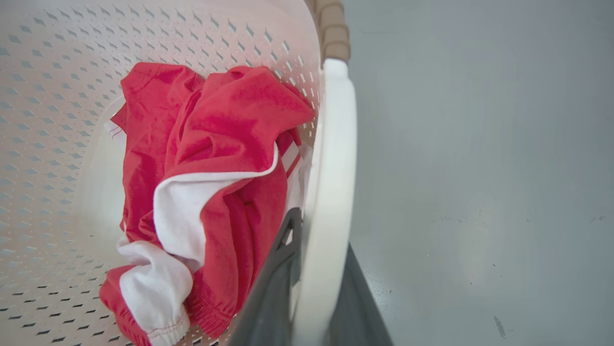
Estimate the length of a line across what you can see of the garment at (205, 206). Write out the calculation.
Physical size ≈ 14.3 cm
Endpoints: (200, 327), (212, 73)
Size in the image = sqrt((212 - 200)^2 + (327 - 73)^2) = 254 px
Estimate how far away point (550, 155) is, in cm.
18.3
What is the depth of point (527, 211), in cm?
18.3
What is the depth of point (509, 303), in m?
0.180
